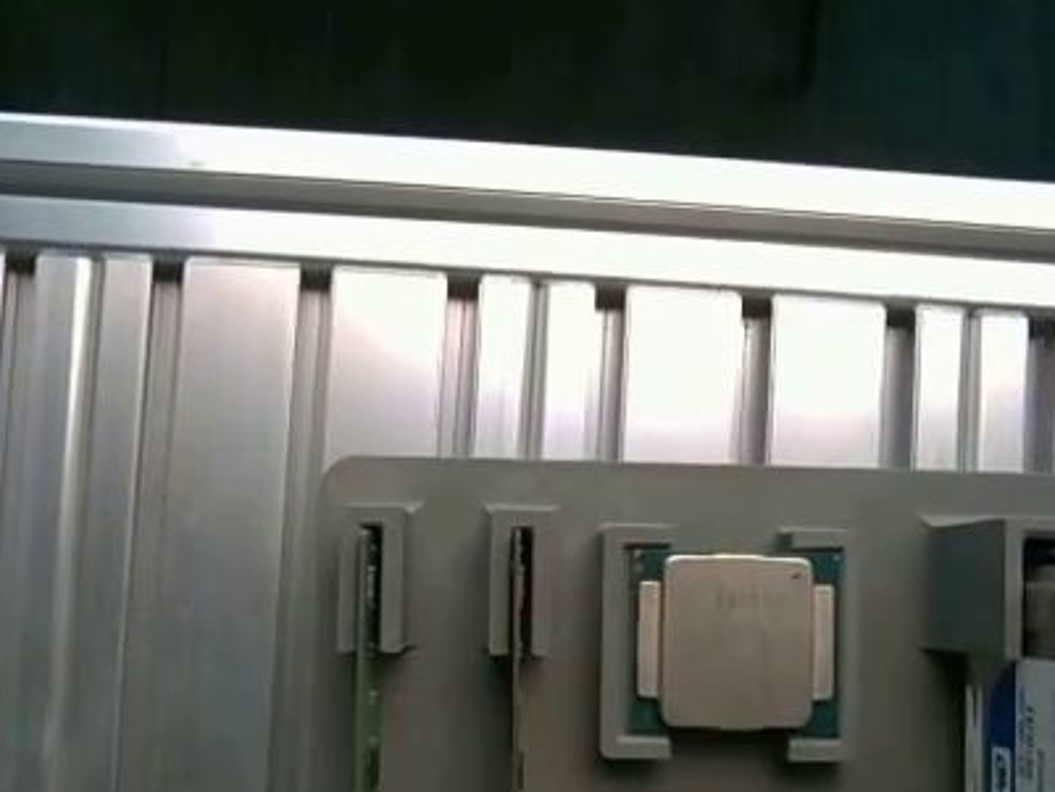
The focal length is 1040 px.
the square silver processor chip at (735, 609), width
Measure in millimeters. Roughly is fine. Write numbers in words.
Thirty-seven millimetres.

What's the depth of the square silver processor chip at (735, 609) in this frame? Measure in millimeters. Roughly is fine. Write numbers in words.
Two hundred fifty-six millimetres.

